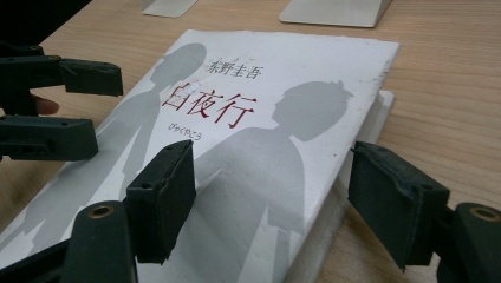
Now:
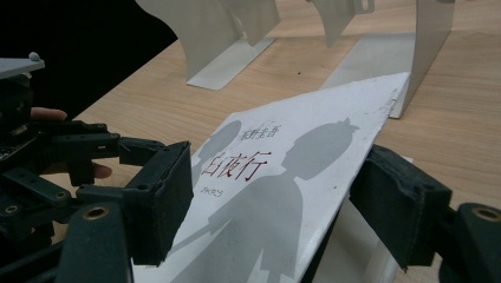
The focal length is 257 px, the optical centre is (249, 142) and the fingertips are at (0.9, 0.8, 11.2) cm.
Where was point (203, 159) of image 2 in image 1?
[159, 86]
